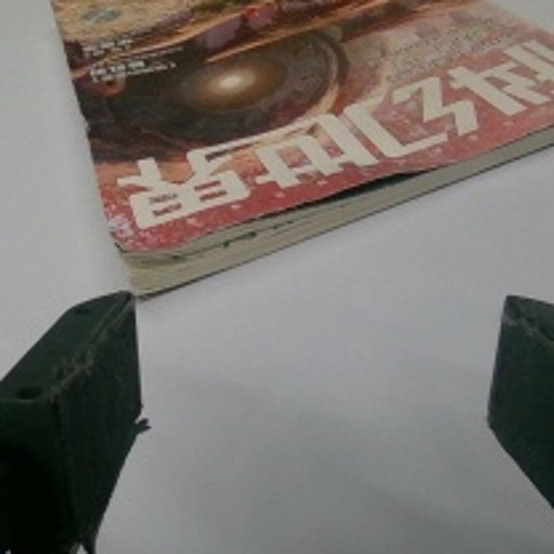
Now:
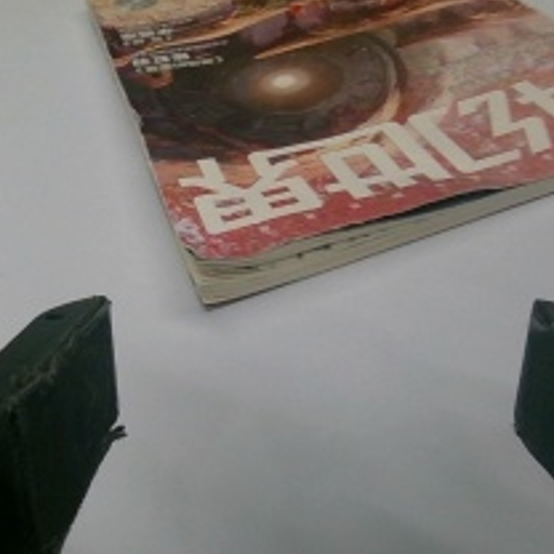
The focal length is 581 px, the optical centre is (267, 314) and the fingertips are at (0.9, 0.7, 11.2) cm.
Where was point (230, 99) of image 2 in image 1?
[177, 102]
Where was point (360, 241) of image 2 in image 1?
[285, 227]
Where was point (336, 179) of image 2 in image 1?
[267, 171]
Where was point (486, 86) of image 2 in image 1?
[422, 73]
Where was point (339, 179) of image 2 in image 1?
[269, 171]
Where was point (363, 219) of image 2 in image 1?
[285, 207]
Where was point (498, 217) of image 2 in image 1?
[426, 198]
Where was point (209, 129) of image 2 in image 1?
[152, 131]
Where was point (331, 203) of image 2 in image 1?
[258, 193]
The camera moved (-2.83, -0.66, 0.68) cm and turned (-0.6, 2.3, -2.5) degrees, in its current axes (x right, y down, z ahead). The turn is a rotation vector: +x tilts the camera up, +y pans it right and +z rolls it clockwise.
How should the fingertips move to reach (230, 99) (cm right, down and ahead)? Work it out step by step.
Match in image 1: (177, 102)
Lens distortion: small
With the camera's turn undone = (177, 102) rotated by (0.6, -2.3, 2.5) degrees = (162, 89)
Shift in x = 162 − 230 = -68 px
Pixels from centre = 162 − 267 = -105 px
Depth = (focal length × move right − pixels from centre × move ahead) / shift = (581 × (-2.83) − (-105) × 0.68) / (-68) = (-1644.23 − (-71.4)) / (-68) = -1572.83 / (-68) = 23.1 cm
Right of the camera = (x − centre x) × depth / focal length = (230 − 267) × 23.1 / 581 = -1.5 cm
Down from the camera = (y − centre y) × depth / focal length = (99 − 314) × 23.1 / 581 = -8.5 cm
From the fingertips = (right, down, depth) − fingertips = (-1.5, -8.5, 23.1) − (0.9, 0.7, 11.2) = (-2.4, -9.2, 11.9) cm
Would closing now pinch that exact spot? no
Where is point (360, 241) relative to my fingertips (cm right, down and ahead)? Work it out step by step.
Match in image 1: (285, 227)
Lens distortion: small
With the camera's turn undone = (285, 227) rotated by (0.6, -2.3, 2.5) degrees = (266, 221)
Shift in x = 266 − 360 = -94 px
Pixels from centre = 266 − 267 = -1 px
Depth = (focal length × move right − pixels from centre × move ahead) / shift = (581 × (-2.83) − (-1) × 0.68) / (-94) = (-1644.23 − (-0.68)) / (-94) = -1643.55 / (-94) = 17.5 cm
Right of the camera = (x − centre x) × depth / focal length = (360 − 267) × 17.5 / 581 = 2.8 cm
Down from the camera = (y − centre y) × depth / focal length = (241 − 314) × 17.5 / 581 = -2.2 cm
From the fingertips = (right, down, depth) − fingertips = (2.8, -2.2, 17.5) − (0.9, 0.7, 11.2) = (1.9, -2.9, 6.3) cm
Would closing now pinch that exact spot? no
